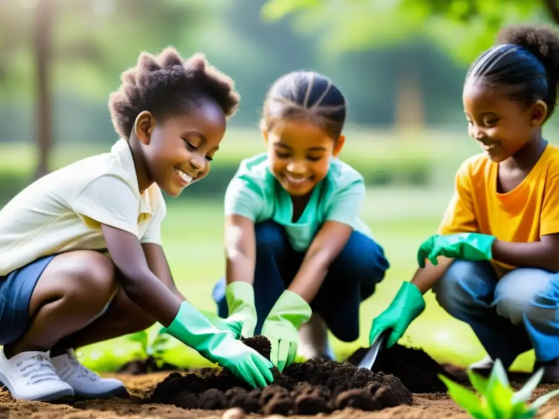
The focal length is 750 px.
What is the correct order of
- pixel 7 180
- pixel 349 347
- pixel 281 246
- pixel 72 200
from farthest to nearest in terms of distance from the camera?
pixel 7 180
pixel 349 347
pixel 281 246
pixel 72 200

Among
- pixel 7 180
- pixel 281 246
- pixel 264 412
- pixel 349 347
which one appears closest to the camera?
pixel 264 412

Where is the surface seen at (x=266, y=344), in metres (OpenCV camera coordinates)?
(-0.04, 0.42, 2.30)

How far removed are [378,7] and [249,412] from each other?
994 inches

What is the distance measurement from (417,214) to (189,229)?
4952mm

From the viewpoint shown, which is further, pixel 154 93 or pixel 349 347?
pixel 349 347

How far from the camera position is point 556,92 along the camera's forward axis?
268cm

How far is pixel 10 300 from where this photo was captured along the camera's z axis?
222cm

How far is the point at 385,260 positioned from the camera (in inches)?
116

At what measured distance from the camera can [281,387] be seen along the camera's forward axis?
2.02 metres

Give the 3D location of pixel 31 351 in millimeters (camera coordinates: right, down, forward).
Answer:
(-752, 430, 2263)

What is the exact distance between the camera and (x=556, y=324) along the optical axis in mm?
2580

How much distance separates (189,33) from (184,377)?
18.6 m

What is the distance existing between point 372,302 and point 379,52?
2454 centimetres

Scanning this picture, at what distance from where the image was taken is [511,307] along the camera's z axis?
2.61 meters

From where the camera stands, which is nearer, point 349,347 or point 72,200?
point 72,200

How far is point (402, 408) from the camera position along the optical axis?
6.16 feet

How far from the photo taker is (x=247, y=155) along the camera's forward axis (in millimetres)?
16482

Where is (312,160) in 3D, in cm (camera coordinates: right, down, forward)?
(12, -17, 265)

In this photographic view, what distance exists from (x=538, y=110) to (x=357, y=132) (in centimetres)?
2172

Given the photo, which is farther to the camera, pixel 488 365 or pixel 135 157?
pixel 488 365

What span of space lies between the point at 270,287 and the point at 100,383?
2.44 feet

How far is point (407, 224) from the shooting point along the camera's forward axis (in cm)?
1284
